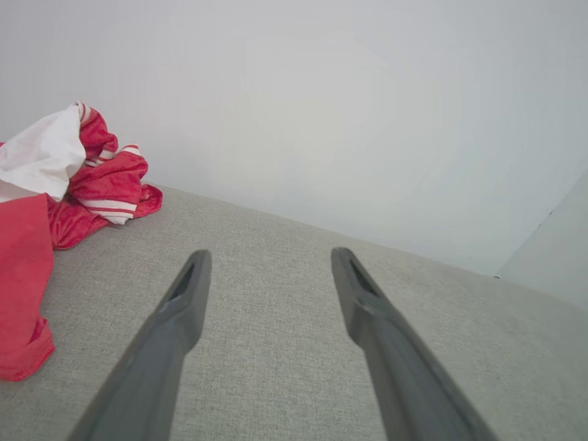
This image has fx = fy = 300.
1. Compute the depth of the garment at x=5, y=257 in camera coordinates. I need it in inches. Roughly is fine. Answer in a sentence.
The distance between the lens and the garment at x=5, y=257 is 7 inches.
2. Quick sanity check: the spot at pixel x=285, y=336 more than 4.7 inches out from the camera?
yes
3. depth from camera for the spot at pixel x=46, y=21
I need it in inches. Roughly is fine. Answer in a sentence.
The spot at pixel x=46, y=21 is at a depth of 17 inches.
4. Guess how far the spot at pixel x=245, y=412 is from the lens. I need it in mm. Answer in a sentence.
The estimated depth of the spot at pixel x=245, y=412 from the camera is 206 millimeters.
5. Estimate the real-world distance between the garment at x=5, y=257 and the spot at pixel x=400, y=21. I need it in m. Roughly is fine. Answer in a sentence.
The spot at pixel x=400, y=21 lies at a distance from the garment at x=5, y=257 of about 0.58 meters.
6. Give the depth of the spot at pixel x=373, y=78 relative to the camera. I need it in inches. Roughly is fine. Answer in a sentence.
Looking through the camera, the spot at pixel x=373, y=78 is about 21 inches away.
